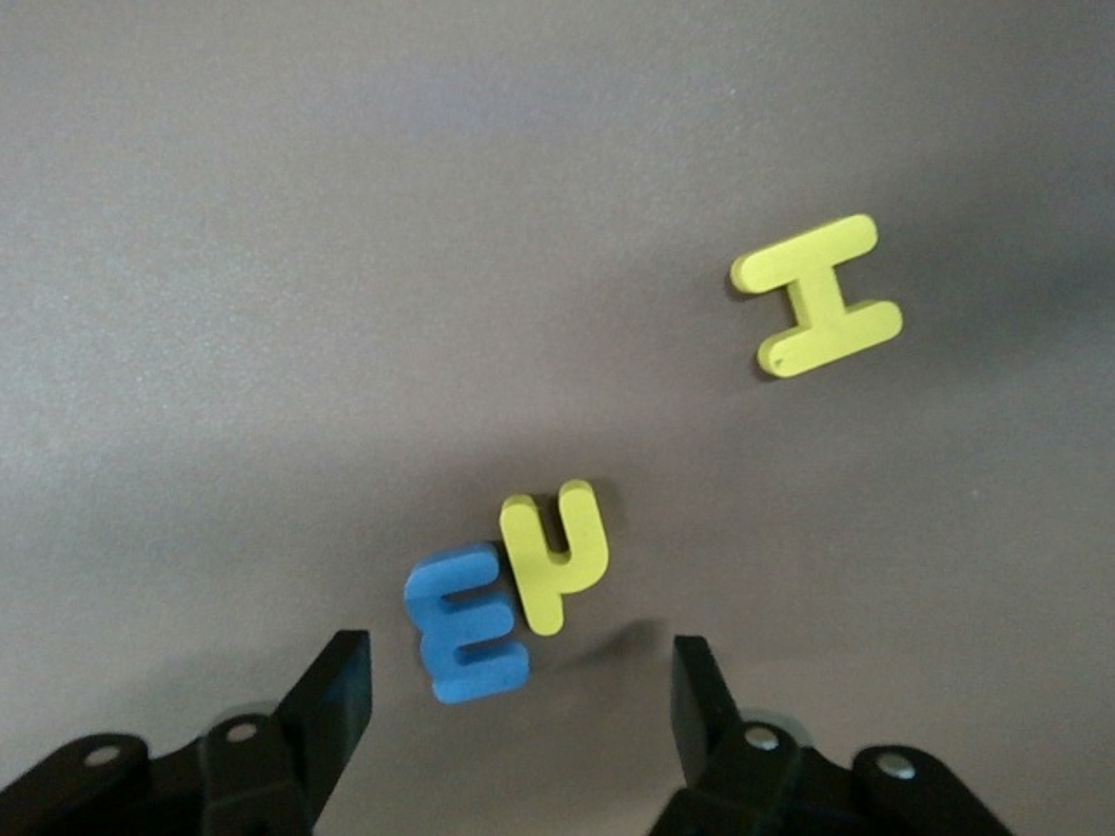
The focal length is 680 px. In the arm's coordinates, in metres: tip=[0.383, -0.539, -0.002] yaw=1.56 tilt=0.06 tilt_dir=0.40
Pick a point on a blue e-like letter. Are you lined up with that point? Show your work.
Blue e-like letter: at (462, 622)
Going straight down, the gripper lands at: (520, 680)
Error right in the image: about -0.013 m
Error up in the image: about 0.016 m
Image right, in the arm's axes = (cos(yaw), sin(yaw)) = (cos(1.56), sin(1.56)) = (0.011, 1.000)
Image up, in the arm's axes = (-sin(yaw), cos(yaw)) = (-1.000, 0.011)
Move = error right * image right + error up * image up = -0.013 * (0.011, 1.000) + 0.016 * (-1.000, 0.011) = (-0.016, -0.013) m
Goal = tip + move = (0.383, -0.539) + (-0.016, -0.013) = (0.367, -0.552) m
Length of the move = sqrt((-0.016)^2 + (-0.013)^2) = 0.021 m
Lined up (within 0.02 m)? 0.021 >= 0.02, so no
